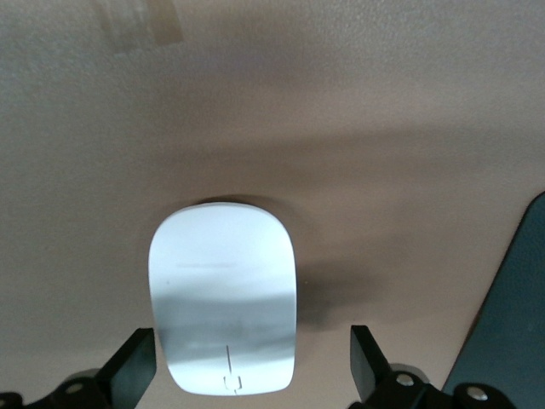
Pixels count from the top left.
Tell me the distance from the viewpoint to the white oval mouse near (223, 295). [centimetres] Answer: Approx. 13.3 centimetres.
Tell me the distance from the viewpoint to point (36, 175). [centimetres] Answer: Approx. 12.5 centimetres.
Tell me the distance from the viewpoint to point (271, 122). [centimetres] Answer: Approx. 12.0 centimetres.
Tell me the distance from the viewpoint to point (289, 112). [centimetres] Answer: Approx. 11.9 centimetres.
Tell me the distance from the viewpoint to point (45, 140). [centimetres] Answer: Approx. 11.9 centimetres.
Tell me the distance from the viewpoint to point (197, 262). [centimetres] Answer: Approx. 13.0 centimetres.
